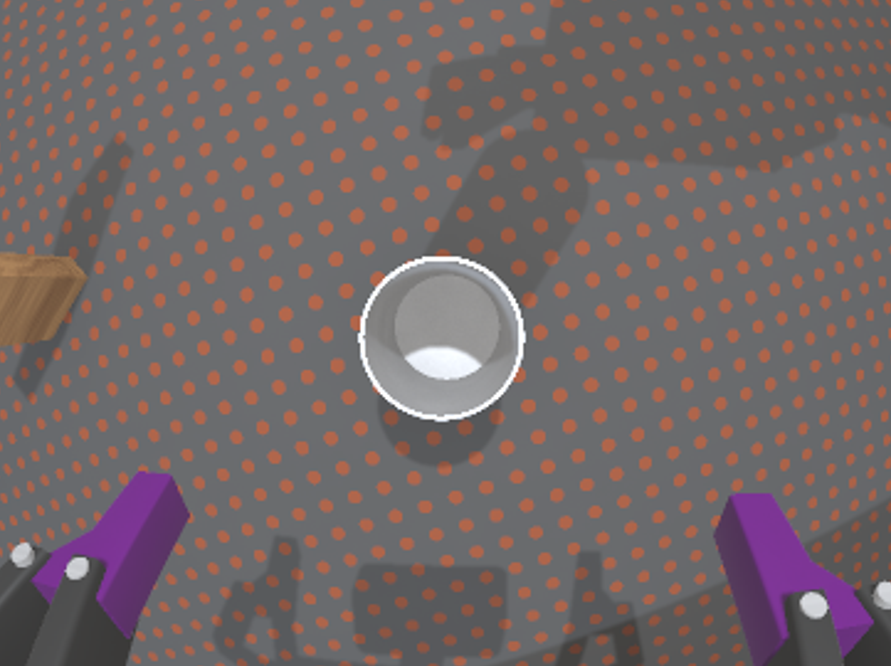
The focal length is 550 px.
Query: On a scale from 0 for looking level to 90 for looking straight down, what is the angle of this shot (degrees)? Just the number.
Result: 86
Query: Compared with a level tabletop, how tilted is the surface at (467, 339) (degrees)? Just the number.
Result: 0
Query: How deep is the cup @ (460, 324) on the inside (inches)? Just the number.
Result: 2.6
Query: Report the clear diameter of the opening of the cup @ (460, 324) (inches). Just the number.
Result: 1.7
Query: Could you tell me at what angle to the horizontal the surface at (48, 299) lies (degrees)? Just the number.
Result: 90
